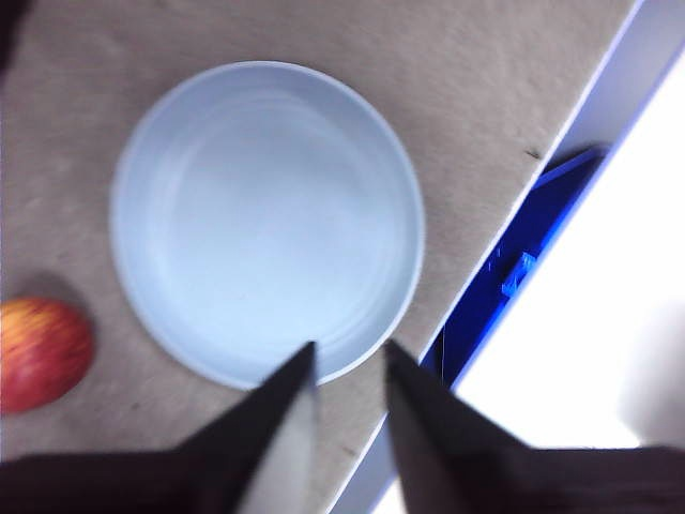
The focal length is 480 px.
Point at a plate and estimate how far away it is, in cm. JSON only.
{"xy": [268, 209], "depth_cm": 31.1}
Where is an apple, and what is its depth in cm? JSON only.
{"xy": [46, 352], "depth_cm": 31.9}
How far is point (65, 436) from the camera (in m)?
0.371
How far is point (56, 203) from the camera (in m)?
0.354
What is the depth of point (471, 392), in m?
0.303
